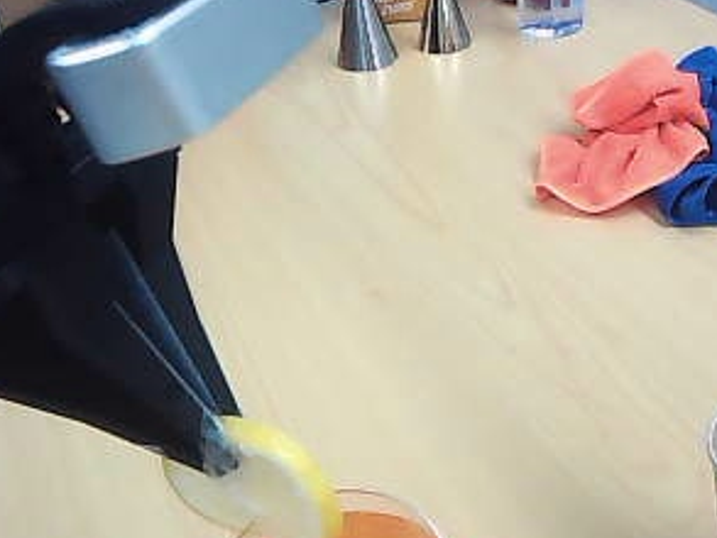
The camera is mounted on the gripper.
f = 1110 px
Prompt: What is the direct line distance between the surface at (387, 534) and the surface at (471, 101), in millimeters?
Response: 708

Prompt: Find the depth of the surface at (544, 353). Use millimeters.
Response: 672

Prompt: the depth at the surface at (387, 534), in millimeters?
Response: 310

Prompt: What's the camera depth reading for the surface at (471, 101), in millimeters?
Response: 977

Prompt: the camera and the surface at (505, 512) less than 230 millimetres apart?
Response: No.

